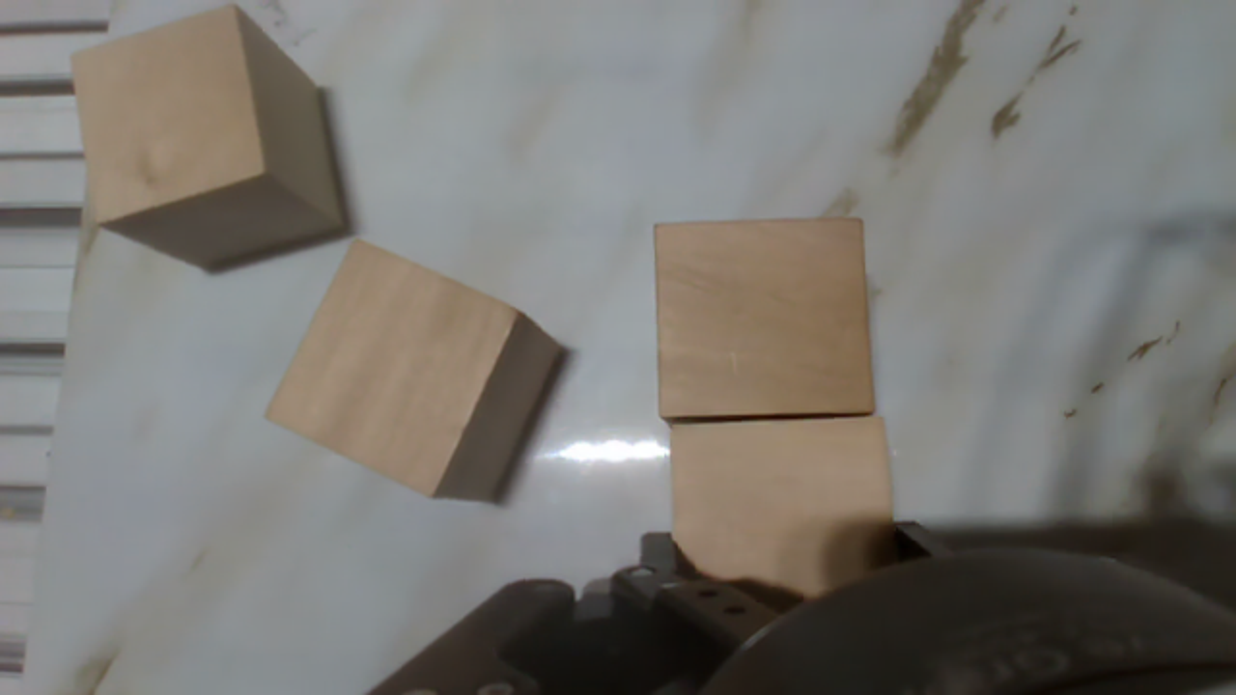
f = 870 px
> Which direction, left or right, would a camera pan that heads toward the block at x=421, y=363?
left
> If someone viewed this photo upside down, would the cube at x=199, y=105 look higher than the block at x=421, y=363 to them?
no
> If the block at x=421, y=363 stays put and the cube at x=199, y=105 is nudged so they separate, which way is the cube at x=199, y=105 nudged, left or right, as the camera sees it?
left
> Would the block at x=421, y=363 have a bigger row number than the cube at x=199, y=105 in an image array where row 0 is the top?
yes
